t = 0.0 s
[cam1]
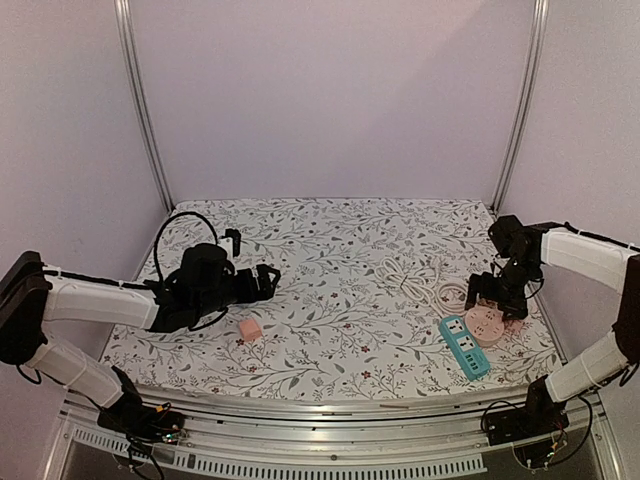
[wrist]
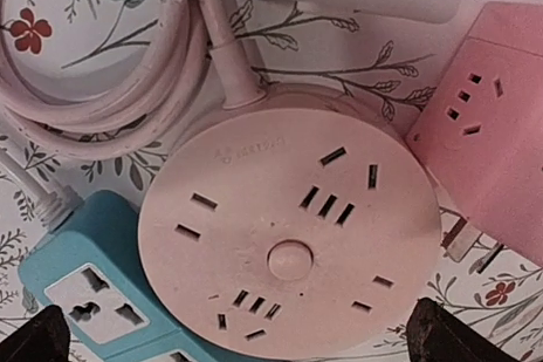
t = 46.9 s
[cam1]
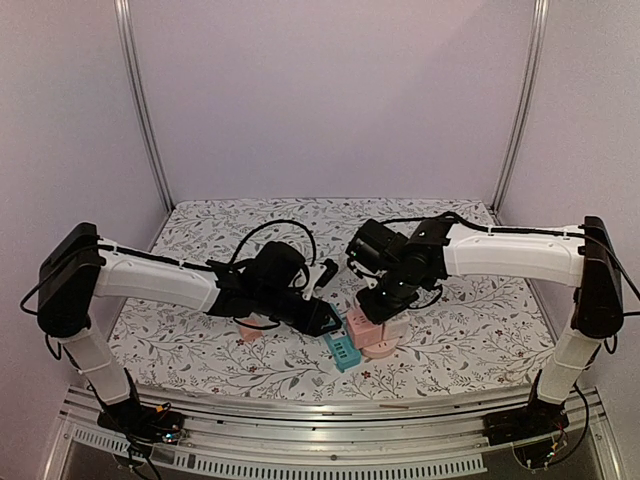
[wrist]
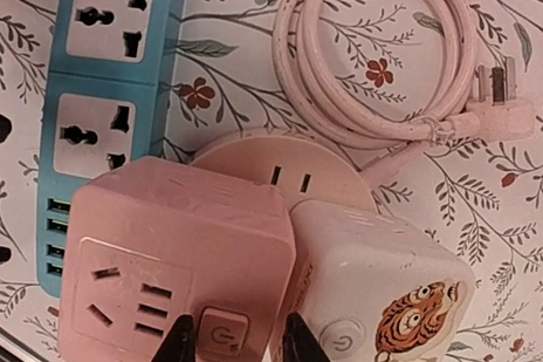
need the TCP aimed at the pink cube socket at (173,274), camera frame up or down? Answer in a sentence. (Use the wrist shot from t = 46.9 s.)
It has to go up to point at the pink cube socket at (173,274).
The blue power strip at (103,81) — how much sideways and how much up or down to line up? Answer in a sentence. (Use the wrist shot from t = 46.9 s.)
Translate 5.3cm left and 3.8cm up.
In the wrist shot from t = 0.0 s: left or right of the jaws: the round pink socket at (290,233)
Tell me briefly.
Right!
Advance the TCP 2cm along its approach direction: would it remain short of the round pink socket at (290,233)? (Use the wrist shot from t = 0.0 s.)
Yes.
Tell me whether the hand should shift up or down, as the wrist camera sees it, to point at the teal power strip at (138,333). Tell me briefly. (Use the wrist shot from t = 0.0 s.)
Down in the wrist-cam view.
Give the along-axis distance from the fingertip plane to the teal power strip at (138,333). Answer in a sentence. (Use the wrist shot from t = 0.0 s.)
I'd say 3.0cm.
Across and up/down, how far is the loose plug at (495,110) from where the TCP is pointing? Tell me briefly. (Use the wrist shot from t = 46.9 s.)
11.8cm right and 2.8cm up.
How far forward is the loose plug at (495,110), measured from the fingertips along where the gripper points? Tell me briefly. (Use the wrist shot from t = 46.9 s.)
8.0cm more.
